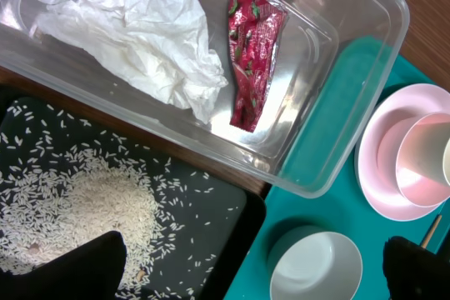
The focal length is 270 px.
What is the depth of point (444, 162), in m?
0.28
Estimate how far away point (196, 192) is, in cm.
30.3
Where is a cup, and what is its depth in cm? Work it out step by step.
Position in the image: (315, 261)
Endpoints: (268, 262), (361, 262)
Apparent size = 361 - 268 = 93 px
Actual size ≈ 11.8 cm
Depth = focal length × actual size / apparent size = 270 × 11.8 / 93 = 34.3 cm
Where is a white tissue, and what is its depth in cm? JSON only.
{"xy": [144, 36], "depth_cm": 23.3}
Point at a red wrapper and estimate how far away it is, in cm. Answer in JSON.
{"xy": [257, 17], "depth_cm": 25.5}
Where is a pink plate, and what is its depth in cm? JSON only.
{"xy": [420, 99], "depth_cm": 36.0}
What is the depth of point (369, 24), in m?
0.25
